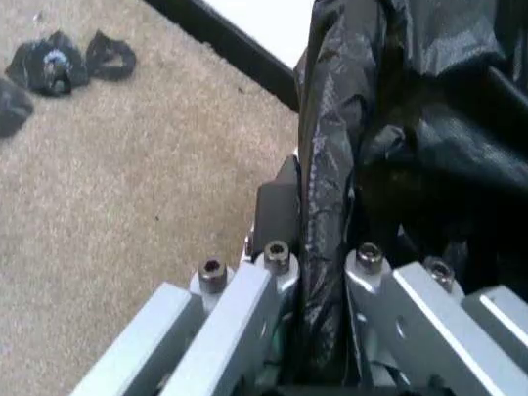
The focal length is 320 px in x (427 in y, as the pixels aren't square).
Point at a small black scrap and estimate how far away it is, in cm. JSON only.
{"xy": [111, 59], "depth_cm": 43.3}
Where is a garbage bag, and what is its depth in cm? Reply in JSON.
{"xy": [444, 68], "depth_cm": 13.3}
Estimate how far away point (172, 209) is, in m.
0.389
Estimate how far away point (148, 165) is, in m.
0.397
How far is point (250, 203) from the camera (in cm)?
44.2
